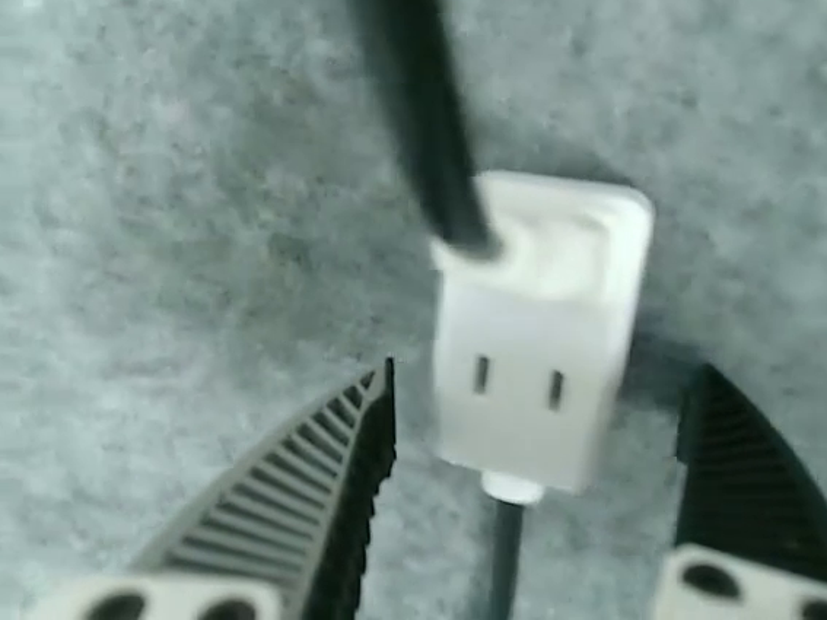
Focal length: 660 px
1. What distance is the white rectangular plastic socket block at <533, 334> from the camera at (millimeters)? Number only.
103
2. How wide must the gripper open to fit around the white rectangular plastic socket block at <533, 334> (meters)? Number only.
0.030
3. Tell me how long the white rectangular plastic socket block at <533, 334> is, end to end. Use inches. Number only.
2.0
